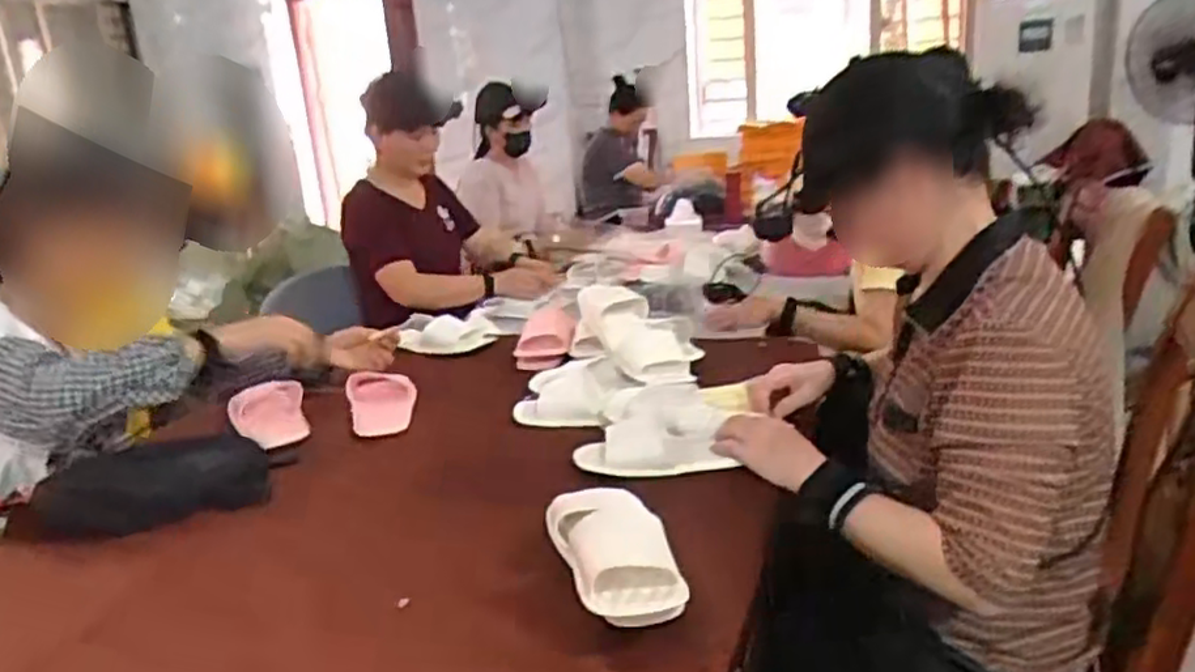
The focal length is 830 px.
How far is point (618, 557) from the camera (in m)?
0.772
